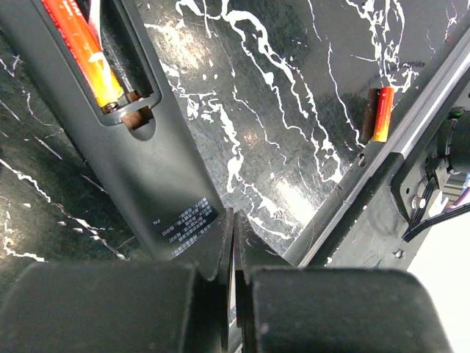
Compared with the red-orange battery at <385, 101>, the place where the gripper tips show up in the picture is lower.
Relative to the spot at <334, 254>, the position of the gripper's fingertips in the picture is higher.
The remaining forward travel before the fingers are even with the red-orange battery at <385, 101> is 4.5 inches.
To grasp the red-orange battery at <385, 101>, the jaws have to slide right.
